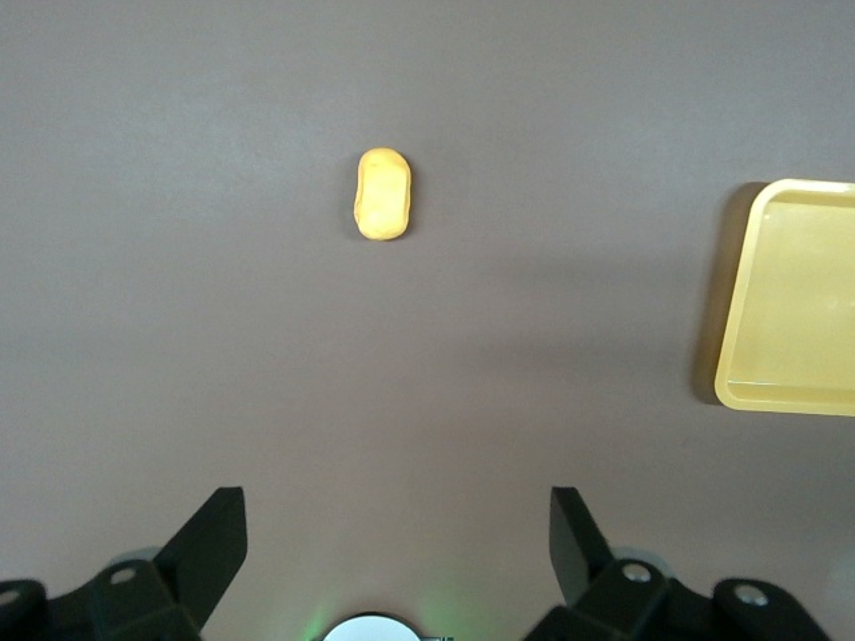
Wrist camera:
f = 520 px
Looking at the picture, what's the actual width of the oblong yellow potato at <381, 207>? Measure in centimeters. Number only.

5.3

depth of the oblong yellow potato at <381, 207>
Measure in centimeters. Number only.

52.1

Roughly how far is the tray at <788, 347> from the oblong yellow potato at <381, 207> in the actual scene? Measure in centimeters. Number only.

50.2

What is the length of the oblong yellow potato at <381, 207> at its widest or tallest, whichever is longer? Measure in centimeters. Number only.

9.0

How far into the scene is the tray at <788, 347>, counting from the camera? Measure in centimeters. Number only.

60.7

